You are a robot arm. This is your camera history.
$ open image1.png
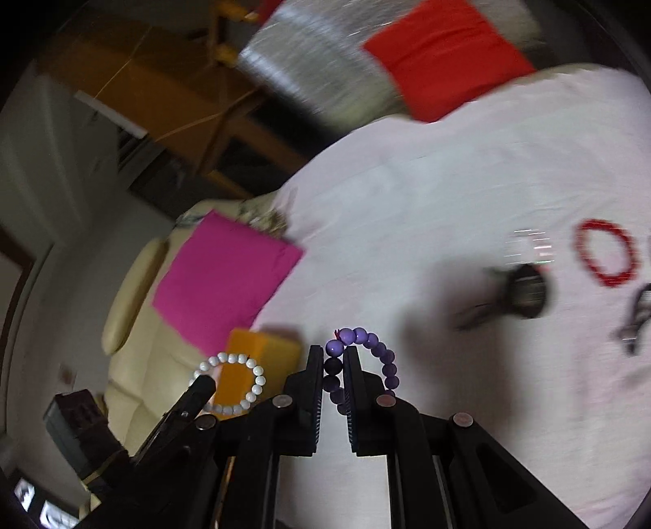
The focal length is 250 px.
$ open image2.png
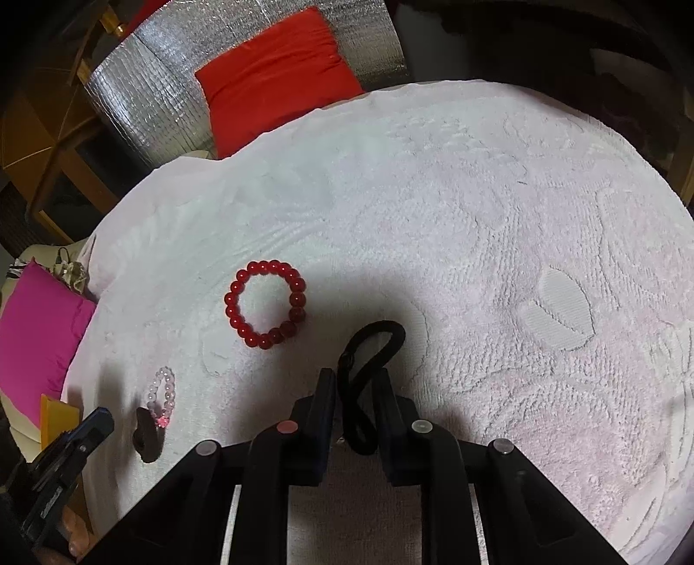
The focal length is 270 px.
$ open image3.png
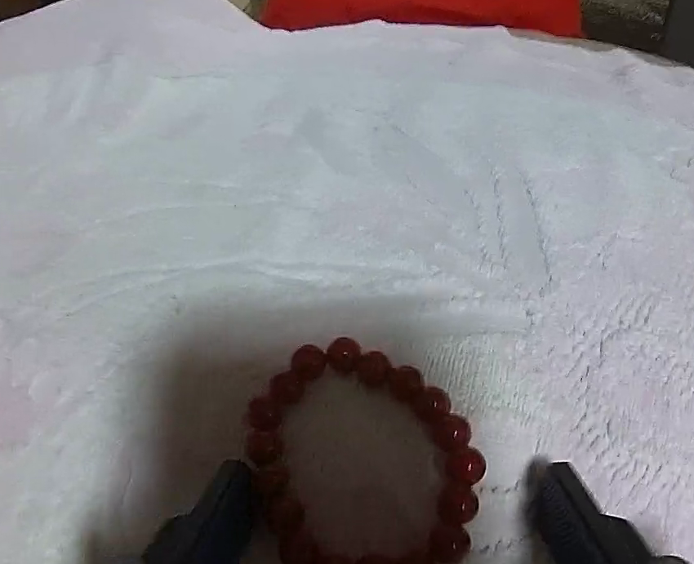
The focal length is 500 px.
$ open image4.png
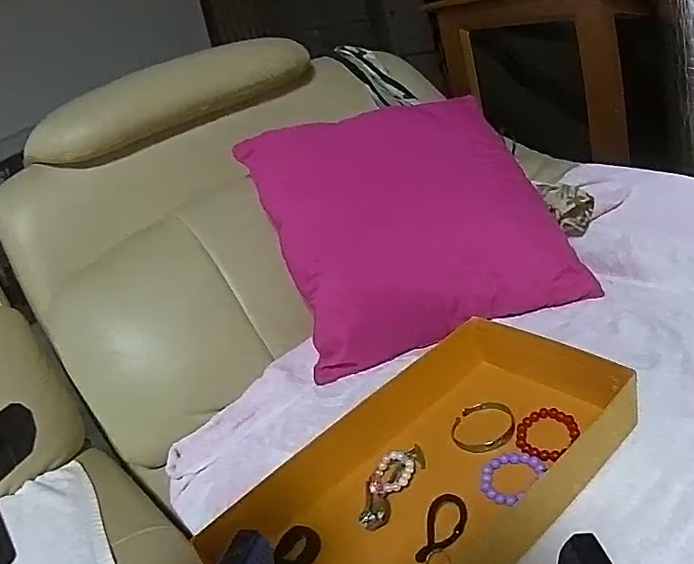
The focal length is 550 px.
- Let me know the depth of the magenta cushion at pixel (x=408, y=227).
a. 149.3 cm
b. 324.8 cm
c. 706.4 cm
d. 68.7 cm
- d
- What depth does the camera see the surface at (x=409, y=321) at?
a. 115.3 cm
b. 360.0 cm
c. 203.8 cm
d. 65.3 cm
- d
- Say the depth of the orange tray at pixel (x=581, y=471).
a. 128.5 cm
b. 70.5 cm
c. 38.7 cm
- c
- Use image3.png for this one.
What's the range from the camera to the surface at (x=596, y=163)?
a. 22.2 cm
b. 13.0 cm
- a
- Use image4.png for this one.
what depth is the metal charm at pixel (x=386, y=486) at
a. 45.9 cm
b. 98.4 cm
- a
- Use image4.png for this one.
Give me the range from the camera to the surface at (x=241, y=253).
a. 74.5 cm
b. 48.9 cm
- a
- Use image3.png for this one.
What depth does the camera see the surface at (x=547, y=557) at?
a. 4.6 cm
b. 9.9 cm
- b
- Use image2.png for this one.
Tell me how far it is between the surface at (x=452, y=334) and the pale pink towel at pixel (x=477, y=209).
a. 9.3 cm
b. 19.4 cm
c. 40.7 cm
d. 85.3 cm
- a
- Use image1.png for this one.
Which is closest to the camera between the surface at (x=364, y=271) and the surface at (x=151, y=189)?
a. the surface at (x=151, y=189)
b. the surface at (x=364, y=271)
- b
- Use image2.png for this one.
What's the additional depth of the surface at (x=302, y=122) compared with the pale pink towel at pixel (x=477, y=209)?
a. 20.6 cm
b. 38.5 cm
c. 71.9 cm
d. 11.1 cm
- a
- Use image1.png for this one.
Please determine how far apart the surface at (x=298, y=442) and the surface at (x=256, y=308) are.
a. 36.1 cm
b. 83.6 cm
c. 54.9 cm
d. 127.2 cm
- c
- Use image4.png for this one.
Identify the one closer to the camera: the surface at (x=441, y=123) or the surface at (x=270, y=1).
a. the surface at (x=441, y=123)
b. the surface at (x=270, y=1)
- a
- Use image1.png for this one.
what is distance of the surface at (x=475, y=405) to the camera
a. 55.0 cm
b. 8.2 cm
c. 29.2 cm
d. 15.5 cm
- d
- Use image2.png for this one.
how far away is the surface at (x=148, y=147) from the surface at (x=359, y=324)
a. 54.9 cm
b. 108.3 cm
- b
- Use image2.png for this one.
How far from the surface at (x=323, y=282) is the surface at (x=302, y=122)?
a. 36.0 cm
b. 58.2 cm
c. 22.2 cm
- a
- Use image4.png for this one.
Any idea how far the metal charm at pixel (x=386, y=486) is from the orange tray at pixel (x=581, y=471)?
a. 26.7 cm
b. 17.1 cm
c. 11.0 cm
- b
